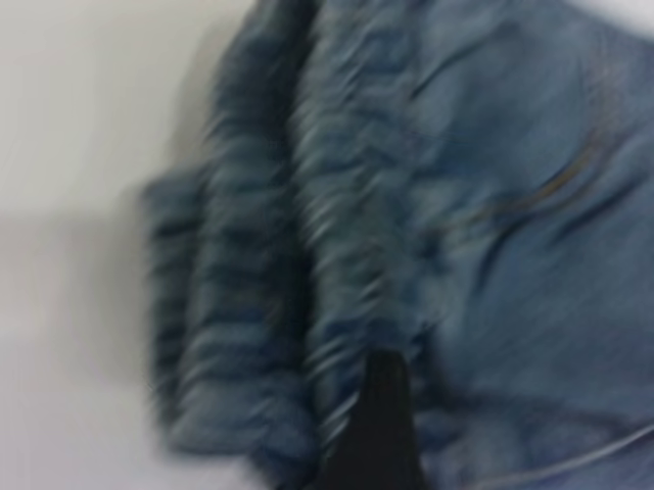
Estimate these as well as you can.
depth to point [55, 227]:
0.148 meters
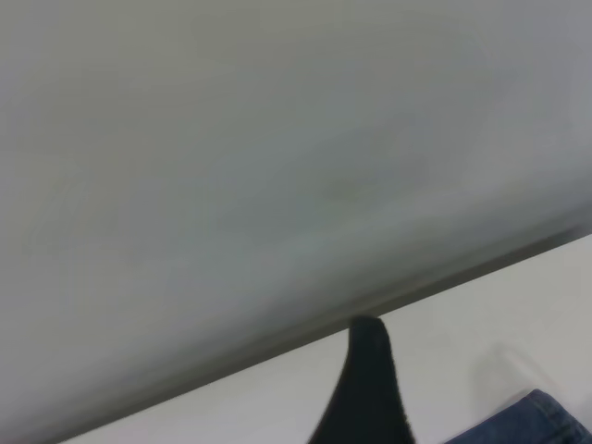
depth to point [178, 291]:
0.440 meters
